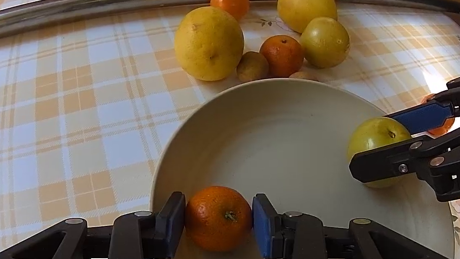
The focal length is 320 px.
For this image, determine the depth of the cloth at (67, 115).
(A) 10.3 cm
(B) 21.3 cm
B
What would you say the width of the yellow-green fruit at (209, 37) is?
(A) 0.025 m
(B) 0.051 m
B
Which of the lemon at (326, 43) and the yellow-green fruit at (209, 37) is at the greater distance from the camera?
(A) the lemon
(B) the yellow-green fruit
A
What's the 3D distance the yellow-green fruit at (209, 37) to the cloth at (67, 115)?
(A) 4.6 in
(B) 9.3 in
A
